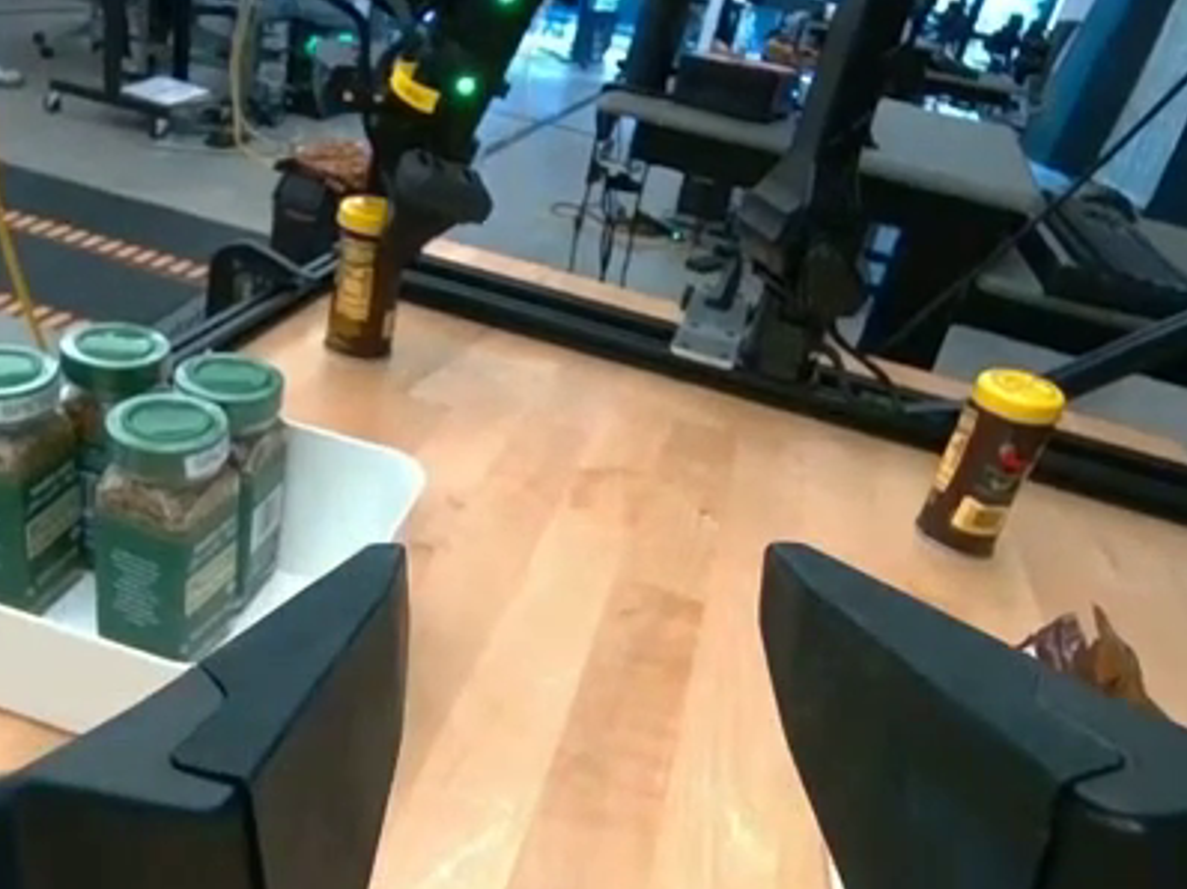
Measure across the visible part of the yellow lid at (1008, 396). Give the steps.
Real span ~ 5.2 cm
Endpoints: (973, 396), (1063, 396)
Apparent span = 1063 - 973 = 90 px
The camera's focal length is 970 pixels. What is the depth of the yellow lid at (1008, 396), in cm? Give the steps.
Distance = focal length * real span / apparent span = 970 * 5.2 / 90 = 56.0 cm
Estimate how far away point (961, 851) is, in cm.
6.8
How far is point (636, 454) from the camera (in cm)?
63.7
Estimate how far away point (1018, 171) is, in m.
1.019
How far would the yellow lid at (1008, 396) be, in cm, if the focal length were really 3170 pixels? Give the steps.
Distance = focal length * real span / apparent span = 3170 * 5.2 / 90 = 183.2 cm
